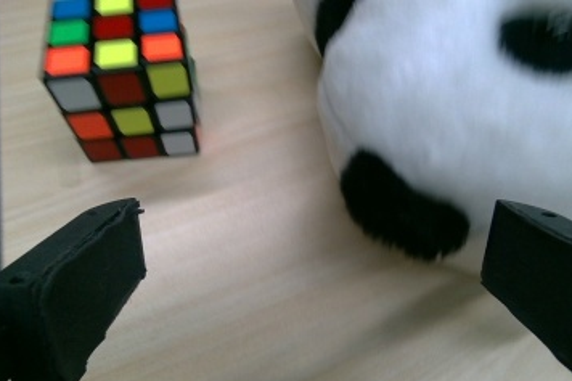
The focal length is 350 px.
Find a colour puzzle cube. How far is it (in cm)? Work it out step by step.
Position in the image: (119, 76)
Edge pixels: (45, 82), (193, 74)
Size in the image = √((193 − 45)² + (82 − 74)²) = 148 px
Physical size ≈ 5.6 cm
Depth = focal length × physical size ÷ size in the image = 350 × 5.6 ÷ 148 = 13.2 cm
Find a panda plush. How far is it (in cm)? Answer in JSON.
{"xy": [469, 87], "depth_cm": 9.3}
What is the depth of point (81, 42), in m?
0.143
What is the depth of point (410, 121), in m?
0.100
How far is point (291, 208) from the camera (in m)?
0.170
